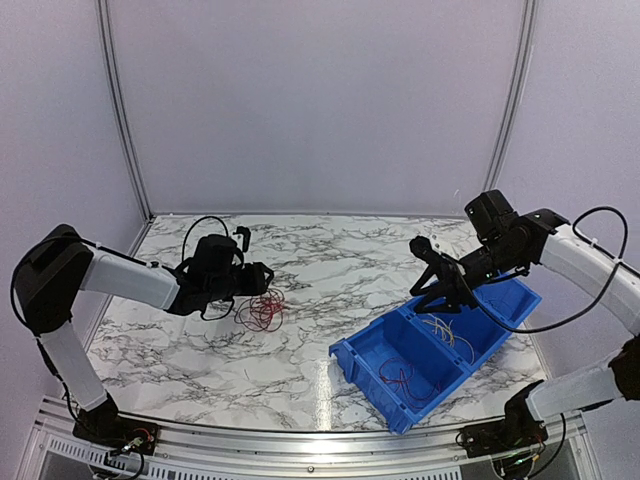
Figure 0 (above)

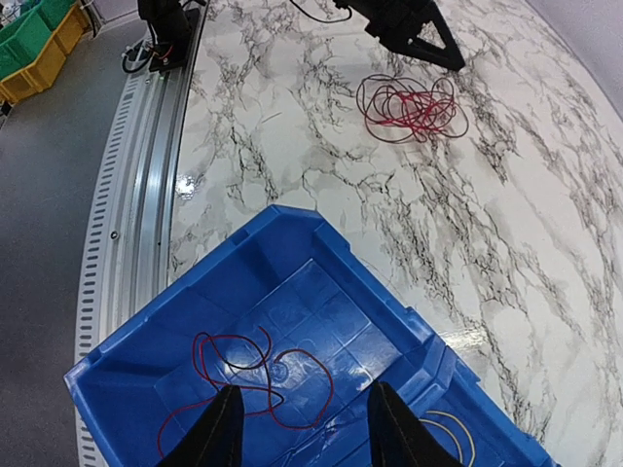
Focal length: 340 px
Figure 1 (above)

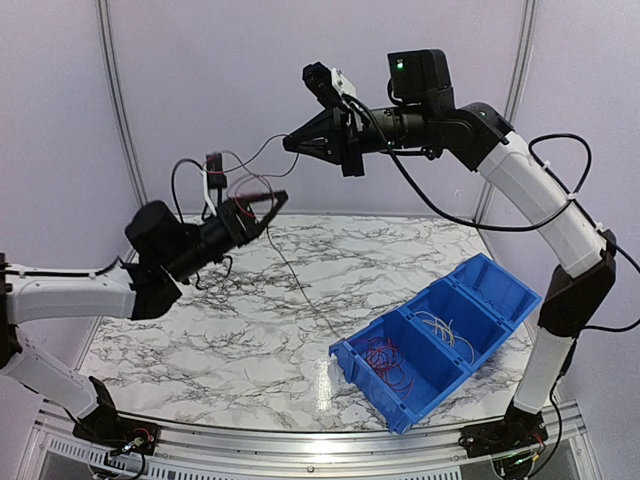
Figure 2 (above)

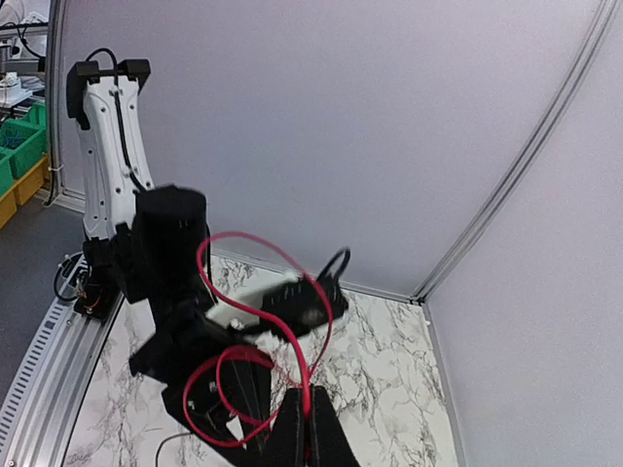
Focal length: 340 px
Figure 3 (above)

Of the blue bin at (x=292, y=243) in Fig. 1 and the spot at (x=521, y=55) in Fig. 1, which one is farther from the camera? The spot at (x=521, y=55) in Fig. 1.
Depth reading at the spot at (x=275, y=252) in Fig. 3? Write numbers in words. Eight hundred eighteen millimetres.
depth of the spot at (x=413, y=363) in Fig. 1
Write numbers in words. Two hundred five millimetres.
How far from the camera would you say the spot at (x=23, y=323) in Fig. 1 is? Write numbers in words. Three hundred twenty-six millimetres.
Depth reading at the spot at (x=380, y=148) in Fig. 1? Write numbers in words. Three hundred seventy-two millimetres.
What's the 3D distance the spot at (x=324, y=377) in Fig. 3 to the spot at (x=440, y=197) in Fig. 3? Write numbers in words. Four hundred sixty-nine millimetres.
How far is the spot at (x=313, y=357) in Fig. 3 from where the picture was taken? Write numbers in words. Six hundred thirty-two millimetres.
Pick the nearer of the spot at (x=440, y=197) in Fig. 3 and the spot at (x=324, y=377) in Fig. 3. The spot at (x=324, y=377) in Fig. 3.
